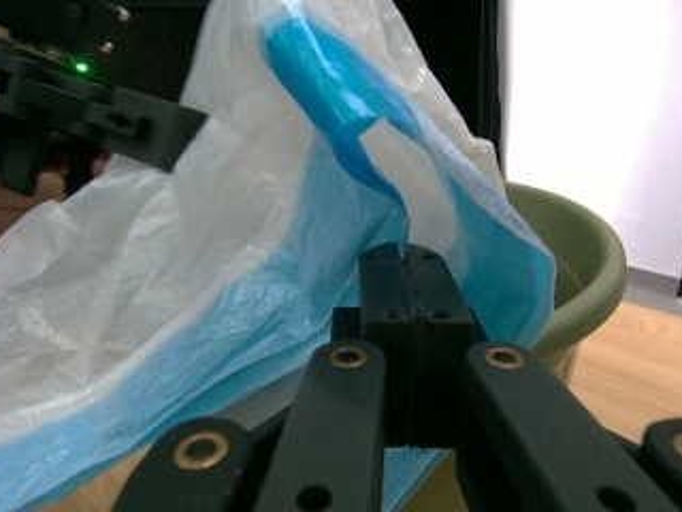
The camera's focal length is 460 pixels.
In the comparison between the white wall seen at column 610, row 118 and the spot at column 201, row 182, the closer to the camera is the spot at column 201, row 182.
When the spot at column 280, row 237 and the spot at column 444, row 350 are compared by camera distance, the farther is the spot at column 280, row 237.
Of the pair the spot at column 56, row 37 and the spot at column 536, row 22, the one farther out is the spot at column 536, row 22.
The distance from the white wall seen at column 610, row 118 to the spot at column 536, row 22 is 42.6 centimeters.
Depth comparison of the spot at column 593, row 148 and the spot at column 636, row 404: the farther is the spot at column 593, row 148.
